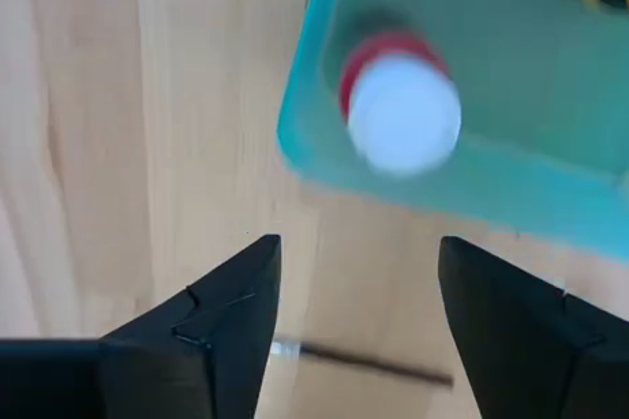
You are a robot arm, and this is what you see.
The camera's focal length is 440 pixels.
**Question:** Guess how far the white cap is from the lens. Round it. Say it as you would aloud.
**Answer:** ten centimetres

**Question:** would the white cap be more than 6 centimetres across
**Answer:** no

